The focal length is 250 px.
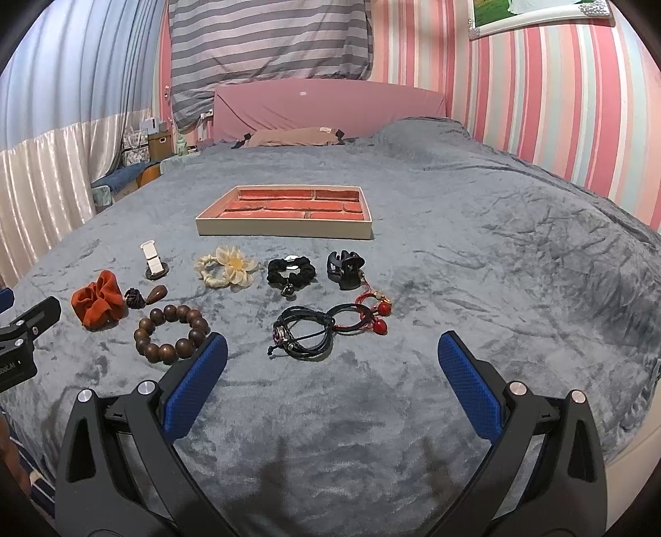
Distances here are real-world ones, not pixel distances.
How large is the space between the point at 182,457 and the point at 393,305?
11.31 inches

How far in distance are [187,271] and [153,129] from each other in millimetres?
2292

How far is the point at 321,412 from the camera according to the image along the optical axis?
18.9 cm

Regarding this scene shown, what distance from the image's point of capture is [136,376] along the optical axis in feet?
0.60

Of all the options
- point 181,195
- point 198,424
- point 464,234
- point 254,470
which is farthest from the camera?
point 181,195

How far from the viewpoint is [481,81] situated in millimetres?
1228

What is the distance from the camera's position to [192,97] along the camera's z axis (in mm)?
1664

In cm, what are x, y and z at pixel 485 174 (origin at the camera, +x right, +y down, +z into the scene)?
(47.3, -26.9, 64.6)

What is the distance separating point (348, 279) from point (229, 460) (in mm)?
256

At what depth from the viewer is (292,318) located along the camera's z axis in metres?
0.28

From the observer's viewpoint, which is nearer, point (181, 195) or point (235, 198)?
point (235, 198)

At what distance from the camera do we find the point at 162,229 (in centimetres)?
48.1

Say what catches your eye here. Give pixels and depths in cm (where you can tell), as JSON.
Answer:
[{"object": "wooden bead bracelet", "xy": [171, 332]}, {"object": "black scrunchie", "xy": [288, 270]}, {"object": "orange scrunchie", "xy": [98, 305]}, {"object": "cream flower scrunchie", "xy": [227, 266], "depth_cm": 31.7}, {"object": "red bead bracelet", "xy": [373, 314]}]

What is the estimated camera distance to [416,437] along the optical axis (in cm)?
16.6

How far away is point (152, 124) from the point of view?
1.66 metres

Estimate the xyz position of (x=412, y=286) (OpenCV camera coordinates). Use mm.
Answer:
(115, 33, 343)

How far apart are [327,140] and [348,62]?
2.531 feet

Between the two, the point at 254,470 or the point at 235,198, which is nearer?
the point at 254,470
